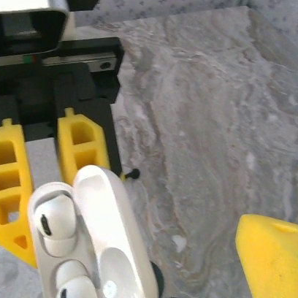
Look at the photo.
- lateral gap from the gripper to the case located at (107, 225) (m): left by 0.003
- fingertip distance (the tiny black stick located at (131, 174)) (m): 0.329
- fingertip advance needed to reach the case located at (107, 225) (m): 0.005
